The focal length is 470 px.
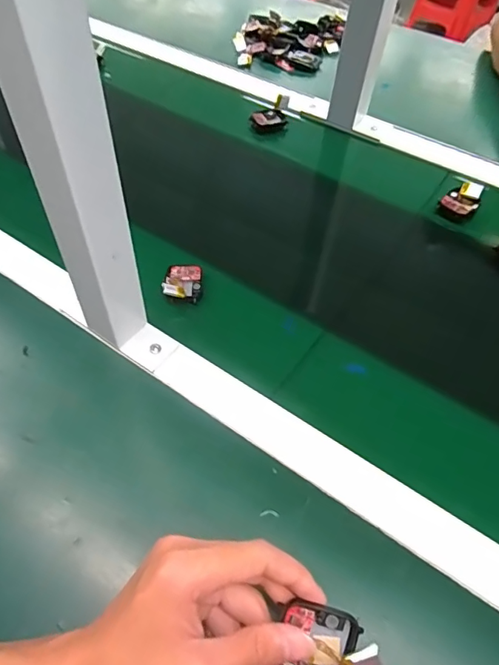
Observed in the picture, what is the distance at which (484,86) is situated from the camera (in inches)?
31.75

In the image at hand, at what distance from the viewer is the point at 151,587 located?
227mm

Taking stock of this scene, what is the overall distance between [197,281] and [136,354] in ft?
0.334

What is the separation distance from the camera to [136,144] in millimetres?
518

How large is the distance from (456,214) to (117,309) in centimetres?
39.1

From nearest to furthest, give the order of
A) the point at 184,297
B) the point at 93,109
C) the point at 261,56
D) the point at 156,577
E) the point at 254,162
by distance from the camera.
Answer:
1. the point at 156,577
2. the point at 93,109
3. the point at 184,297
4. the point at 254,162
5. the point at 261,56

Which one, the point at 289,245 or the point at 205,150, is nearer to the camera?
the point at 205,150

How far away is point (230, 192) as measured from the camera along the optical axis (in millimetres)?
658

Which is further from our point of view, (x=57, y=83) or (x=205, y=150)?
(x=205, y=150)

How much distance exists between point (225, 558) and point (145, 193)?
17.68 inches

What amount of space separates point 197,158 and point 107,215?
0.993ft

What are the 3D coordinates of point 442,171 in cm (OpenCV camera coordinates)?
(23.9, -20.0, 62.4)

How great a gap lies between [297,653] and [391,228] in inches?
32.02

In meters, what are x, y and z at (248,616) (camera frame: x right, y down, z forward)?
(-0.001, 0.163, 0.260)

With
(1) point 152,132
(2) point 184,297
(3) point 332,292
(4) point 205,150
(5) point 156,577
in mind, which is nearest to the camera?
(5) point 156,577

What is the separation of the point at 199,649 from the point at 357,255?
0.820 m

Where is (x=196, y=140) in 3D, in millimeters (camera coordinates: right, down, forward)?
(-65, -227, 573)

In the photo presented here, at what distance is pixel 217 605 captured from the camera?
0.865ft

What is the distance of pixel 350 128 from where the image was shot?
2.113 feet

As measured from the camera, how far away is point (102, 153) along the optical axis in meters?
0.292

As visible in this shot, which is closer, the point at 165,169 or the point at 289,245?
the point at 165,169

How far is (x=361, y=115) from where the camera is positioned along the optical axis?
647 millimetres

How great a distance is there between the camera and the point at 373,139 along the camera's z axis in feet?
2.105
